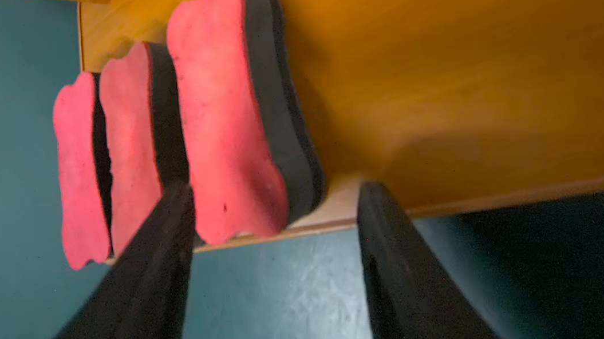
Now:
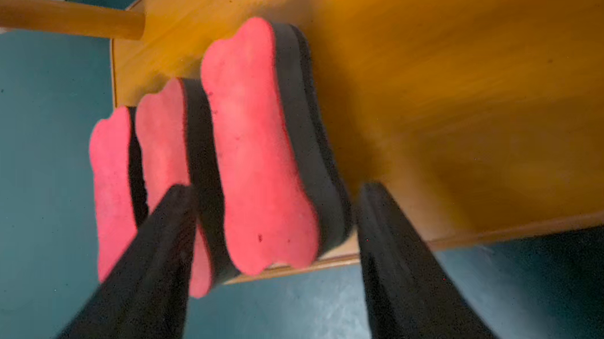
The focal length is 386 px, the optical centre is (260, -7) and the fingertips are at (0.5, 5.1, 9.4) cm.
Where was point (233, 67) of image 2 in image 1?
[201, 30]
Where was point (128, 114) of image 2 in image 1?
[92, 80]
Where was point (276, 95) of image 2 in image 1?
[244, 59]
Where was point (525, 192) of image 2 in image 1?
[502, 160]
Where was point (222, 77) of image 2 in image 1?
[188, 40]
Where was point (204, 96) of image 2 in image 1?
[170, 61]
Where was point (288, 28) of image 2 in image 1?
out of view
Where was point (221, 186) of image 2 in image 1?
[186, 154]
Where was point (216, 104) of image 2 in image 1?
[182, 69]
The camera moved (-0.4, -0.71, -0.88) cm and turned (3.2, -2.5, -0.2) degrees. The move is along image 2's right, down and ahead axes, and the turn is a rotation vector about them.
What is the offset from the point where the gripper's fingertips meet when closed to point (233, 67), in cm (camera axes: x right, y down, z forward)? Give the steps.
In image 1: (201, 30)
Lens distortion: small, but non-square pixels can throw off triangulation
Depth by eye ≈ 13.4 cm
Right of the camera ≈ -0.9 cm
Down from the camera ≈ 2.4 cm
From the fingertips = (right, down, depth) − fingertips = (-0.9, 2.4, 13.4) − (0.5, 5.1, 9.4) = (-1.4, -2.7, 4.0) cm
Between the fingers? no
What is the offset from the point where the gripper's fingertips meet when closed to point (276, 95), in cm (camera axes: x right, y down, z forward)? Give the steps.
In image 1: (244, 59)
Lens distortion: small, but non-square pixels can throw off triangulation
Depth by eye ≈ 12.1 cm
Right of the camera ≈ 0.5 cm
Down from the camera ≈ 3.0 cm
From the fingertips = (right, down, depth) − fingertips = (0.5, 3.0, 12.1) − (0.5, 5.1, 9.4) = (0.0, -2.1, 2.7) cm
Between the fingers? no
